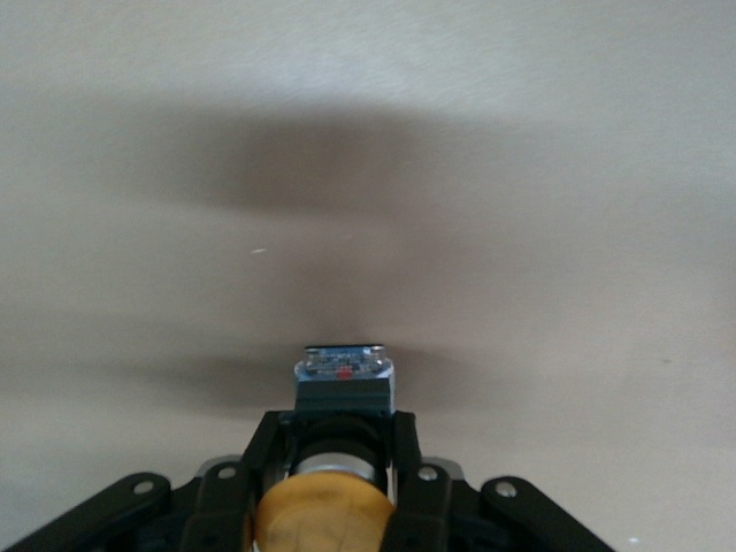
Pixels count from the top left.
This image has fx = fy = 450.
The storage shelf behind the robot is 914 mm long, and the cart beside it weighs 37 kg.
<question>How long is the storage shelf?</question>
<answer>914 mm</answer>
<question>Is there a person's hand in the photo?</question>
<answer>No</answer>
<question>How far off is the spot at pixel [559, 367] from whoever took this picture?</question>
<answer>Looks like 18.9 cm.</answer>
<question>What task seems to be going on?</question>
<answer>Gripping a round orange-yellow object</answer>
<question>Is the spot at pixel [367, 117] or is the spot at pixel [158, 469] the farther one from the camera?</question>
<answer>Farther: the spot at pixel [158, 469]</answer>
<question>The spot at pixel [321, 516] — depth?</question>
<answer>Approximately 10.6 cm.</answer>
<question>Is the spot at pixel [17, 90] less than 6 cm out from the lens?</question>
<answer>no</answer>
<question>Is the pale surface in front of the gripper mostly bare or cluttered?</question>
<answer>Mostly bare</answer>
